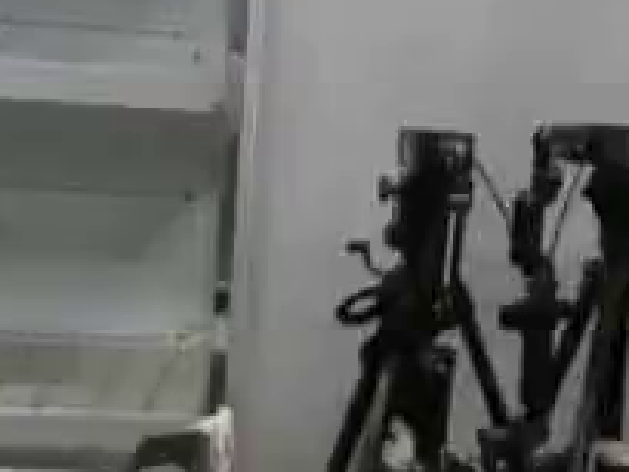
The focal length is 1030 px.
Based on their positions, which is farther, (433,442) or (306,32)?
(306,32)

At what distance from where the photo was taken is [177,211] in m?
1.46

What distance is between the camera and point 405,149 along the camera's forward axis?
48.20 inches

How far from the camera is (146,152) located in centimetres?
145.3

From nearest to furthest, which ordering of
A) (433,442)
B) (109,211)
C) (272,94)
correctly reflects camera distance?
(433,442)
(109,211)
(272,94)

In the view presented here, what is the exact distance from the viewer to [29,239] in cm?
145.2

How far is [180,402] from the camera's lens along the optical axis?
1.19 m

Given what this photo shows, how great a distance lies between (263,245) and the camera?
1.65 m

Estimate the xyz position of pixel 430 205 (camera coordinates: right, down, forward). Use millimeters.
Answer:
(139, -37, 1211)

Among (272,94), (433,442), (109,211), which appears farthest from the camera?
(272,94)

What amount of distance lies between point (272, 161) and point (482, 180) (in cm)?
34.5

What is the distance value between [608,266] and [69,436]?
0.67 m

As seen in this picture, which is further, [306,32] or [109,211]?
[306,32]

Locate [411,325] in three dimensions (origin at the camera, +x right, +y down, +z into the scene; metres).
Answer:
(0.114, 0.102, 1.173)

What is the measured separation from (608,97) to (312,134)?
20.35 inches

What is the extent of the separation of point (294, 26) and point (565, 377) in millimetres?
724

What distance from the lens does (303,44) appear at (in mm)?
1653

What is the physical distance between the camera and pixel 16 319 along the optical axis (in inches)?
57.37

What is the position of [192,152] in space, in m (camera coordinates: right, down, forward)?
(-0.167, -0.117, 1.455)

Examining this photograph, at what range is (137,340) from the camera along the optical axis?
145.5 cm

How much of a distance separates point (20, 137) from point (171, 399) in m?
0.47

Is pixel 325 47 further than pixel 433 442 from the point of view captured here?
Yes

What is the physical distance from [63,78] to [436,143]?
1.332 feet
